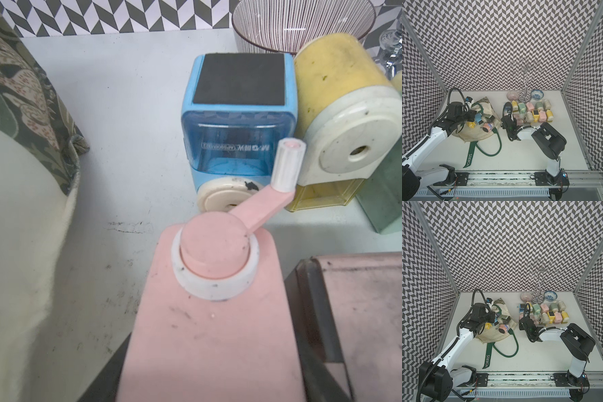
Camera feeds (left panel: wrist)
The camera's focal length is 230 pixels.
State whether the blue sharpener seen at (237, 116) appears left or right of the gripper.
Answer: right
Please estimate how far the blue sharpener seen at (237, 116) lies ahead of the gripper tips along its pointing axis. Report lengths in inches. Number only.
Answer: 2.3
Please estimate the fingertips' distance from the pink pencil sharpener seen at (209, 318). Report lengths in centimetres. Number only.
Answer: 3.3
